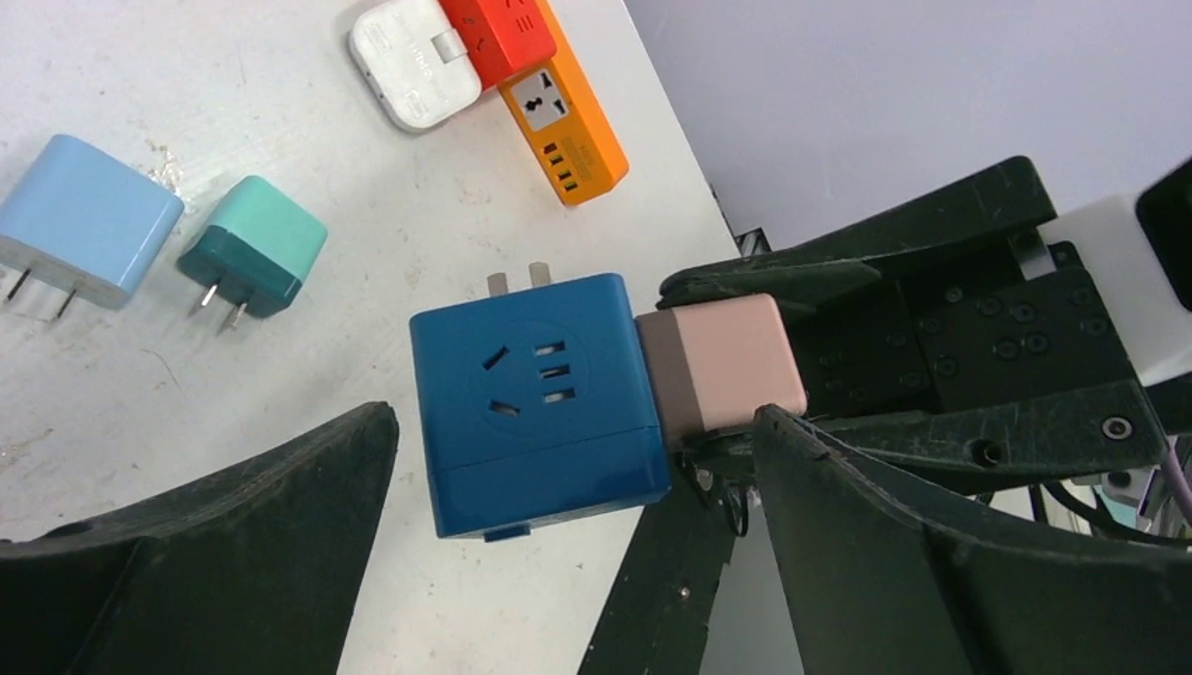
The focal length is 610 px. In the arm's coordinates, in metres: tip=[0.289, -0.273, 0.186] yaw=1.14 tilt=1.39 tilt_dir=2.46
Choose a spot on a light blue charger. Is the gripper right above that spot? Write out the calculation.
Light blue charger: at (89, 217)
Where the gripper would land: (569, 414)
Offset right in the image ~ -0.079 m
Offset up in the image ~ 0.073 m
Image right, in the arm's axes = (cos(yaw), sin(yaw)) = (cos(1.14), sin(1.14)) = (0.418, 0.909)
Image up, in the arm's axes = (-sin(yaw), cos(yaw)) = (-0.909, 0.418)
Move = offset right * image right + offset up * image up = -0.079 * (0.418, 0.909) + 0.073 * (-0.909, 0.418) = (-0.099, -0.041) m
New position = tip + move = (0.289, -0.273) + (-0.099, -0.041) = (0.190, -0.314) m
Length of the move = sqrt((-0.099)**2 + (-0.041)**2) = 0.107 m
Lined up (within 0.02 m)? 0.107 >= 0.02, so no
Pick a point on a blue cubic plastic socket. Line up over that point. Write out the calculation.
Blue cubic plastic socket: at (536, 400)
Where the gripper would land: (569, 414)
Offset right in the image ~ -0.004 m
Offset up in the image ~ 0.005 m
Image right, in the arm's axes = (cos(yaw), sin(yaw)) = (cos(1.14), sin(1.14)) = (0.418, 0.909)
Image up, in the arm's axes = (-sin(yaw), cos(yaw)) = (-0.909, 0.418)
Move = offset right * image right + offset up * image up = -0.004 * (0.418, 0.909) + 0.005 * (-0.909, 0.418) = (-0.006, -0.002) m
New position = tip + move = (0.289, -0.273) + (-0.006, -0.002) = (0.283, -0.275) m
Length of the move = sqrt((-0.006)**2 + (-0.002)**2) = 0.006 m
Lined up already (within 0.02 m)? 0.006 < 0.02, so yes
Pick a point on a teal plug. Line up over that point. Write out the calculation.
Teal plug: at (250, 256)
Where the gripper would land: (569, 414)
Offset right in the image ~ -0.027 m
Offset up in the image ~ 0.081 m
Image right, in the arm's axes = (cos(yaw), sin(yaw)) = (cos(1.14), sin(1.14)) = (0.418, 0.909)
Image up, in the arm's axes = (-sin(yaw), cos(yaw)) = (-0.909, 0.418)
Move = offset right * image right + offset up * image up = -0.027 * (0.418, 0.909) + 0.081 * (-0.909, 0.418) = (-0.085, 0.009) m
New position = tip + move = (0.289, -0.273) + (-0.085, 0.009) = (0.204, -0.264) m
Length of the move = sqrt((-0.085)**2 + 0.009**2) = 0.085 m
Lined up already (within 0.02 m)? 0.085 >= 0.02, so no
